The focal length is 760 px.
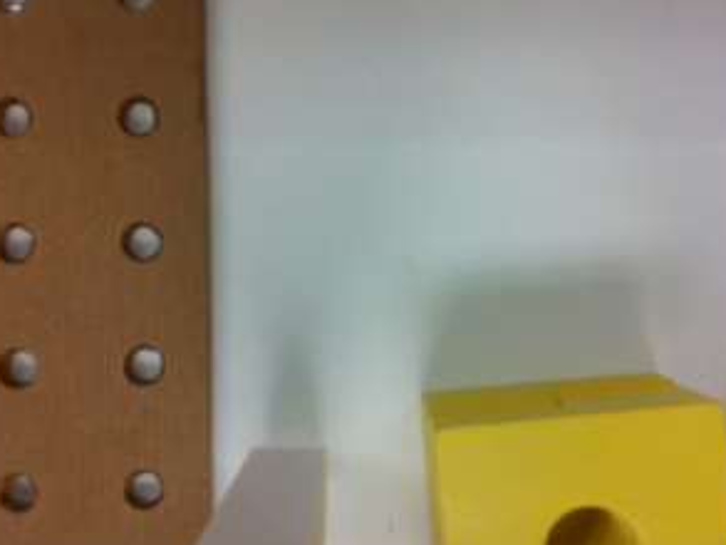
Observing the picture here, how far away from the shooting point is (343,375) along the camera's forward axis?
0.158m

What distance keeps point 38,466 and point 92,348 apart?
0.026m

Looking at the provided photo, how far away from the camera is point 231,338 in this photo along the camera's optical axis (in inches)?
6.23

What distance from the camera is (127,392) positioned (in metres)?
0.155

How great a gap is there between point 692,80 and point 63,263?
5.27 inches

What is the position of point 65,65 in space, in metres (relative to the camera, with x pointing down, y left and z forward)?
(-0.042, 0.060, 0.154)

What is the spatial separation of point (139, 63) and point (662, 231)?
0.369ft

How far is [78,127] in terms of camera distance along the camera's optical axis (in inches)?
6.08

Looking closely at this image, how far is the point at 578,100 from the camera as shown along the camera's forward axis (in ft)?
0.518

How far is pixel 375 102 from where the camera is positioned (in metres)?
0.158

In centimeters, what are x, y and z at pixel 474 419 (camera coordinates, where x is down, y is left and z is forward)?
(2.6, -2.0, 13.5)

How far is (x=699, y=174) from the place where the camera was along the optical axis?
0.158 metres

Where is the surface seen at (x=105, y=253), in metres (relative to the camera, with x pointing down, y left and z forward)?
(-0.004, 0.052, 0.155)

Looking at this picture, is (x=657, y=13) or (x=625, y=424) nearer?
(x=625, y=424)

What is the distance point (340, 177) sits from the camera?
6.21 inches

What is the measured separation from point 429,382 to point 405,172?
4.4 centimetres

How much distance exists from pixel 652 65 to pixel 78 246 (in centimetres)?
12.3

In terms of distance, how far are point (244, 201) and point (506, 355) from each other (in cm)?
6.3

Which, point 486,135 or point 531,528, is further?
point 486,135

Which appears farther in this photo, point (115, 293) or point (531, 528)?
point (115, 293)

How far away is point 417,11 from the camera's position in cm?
15.7
